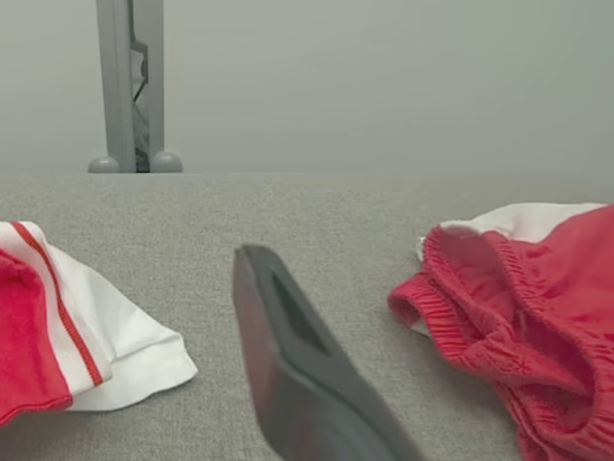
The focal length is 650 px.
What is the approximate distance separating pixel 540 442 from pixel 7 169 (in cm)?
66.4

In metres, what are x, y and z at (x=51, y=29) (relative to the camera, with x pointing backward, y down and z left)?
(-0.672, -0.226, 0.276)

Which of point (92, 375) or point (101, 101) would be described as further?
point (101, 101)

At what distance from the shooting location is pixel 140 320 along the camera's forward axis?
0.977 feet

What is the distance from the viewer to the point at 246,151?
80.7cm

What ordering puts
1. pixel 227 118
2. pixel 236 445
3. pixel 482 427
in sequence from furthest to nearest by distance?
pixel 227 118, pixel 482 427, pixel 236 445

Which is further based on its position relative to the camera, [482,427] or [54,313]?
[482,427]

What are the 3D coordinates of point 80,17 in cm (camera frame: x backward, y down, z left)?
(-67.2, -23.6, 24.2)

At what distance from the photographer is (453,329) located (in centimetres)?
31.0

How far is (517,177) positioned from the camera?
1.773ft

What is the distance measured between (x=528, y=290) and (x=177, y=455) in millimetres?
165

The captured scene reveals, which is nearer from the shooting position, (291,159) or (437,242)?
(437,242)

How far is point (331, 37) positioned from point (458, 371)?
50.5 centimetres

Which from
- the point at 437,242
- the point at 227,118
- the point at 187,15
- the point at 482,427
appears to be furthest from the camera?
the point at 227,118

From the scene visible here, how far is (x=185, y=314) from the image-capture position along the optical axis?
0.325m

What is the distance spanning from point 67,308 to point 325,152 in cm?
61.3

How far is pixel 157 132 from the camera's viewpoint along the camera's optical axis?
0.774m

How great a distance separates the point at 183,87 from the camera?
2.456 ft

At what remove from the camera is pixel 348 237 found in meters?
0.415

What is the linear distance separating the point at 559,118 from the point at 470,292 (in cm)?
57.3

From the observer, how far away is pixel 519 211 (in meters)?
0.378

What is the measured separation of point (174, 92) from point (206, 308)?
475mm

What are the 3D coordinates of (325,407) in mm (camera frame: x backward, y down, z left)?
(-79, 20, -2)
